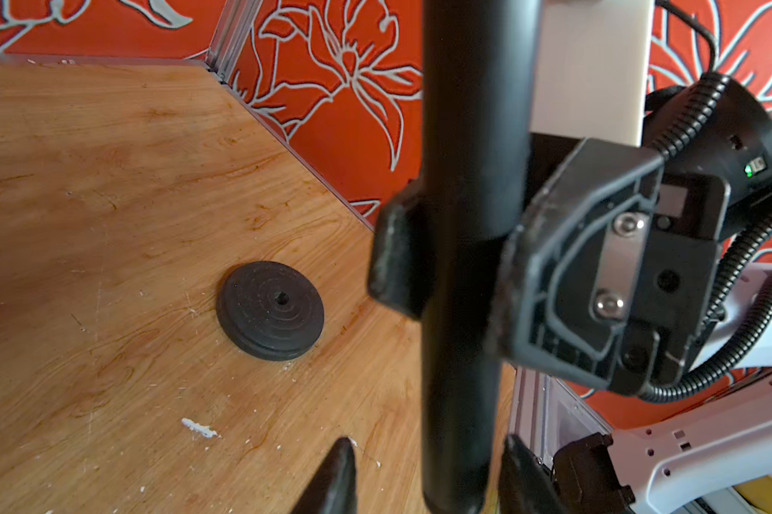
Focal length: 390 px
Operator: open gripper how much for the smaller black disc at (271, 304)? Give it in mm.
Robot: It's about 110 mm across.
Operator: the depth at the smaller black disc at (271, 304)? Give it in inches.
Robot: 15.9 in.
